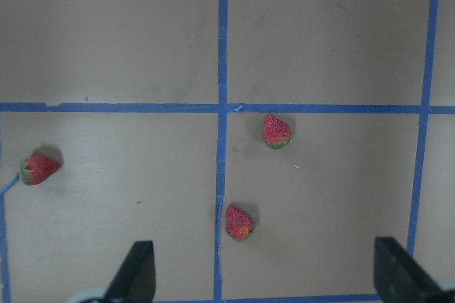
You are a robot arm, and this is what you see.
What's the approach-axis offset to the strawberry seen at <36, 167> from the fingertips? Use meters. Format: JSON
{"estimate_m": 0.206}
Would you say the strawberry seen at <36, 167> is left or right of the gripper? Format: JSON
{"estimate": "left"}
